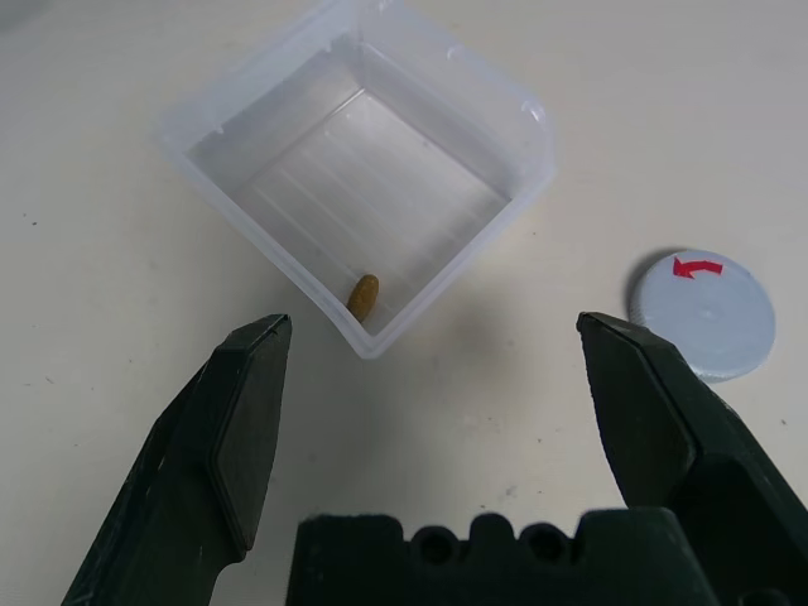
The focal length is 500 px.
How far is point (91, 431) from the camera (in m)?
0.174
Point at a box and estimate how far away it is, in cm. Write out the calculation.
Pixel: (360, 190)
Opposite edges: (270, 43), (474, 255)
Apparent size = √((474 - 270)² + (255 - 43)²) = 294 px
True size ≈ 11.2 cm
Depth = focal length × true size / apparent size = 500 × 11.2 / 294 = 19.0 cm
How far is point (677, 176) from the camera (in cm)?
21.0
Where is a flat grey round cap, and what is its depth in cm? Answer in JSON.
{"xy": [703, 314], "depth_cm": 18.4}
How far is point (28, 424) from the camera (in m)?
0.175
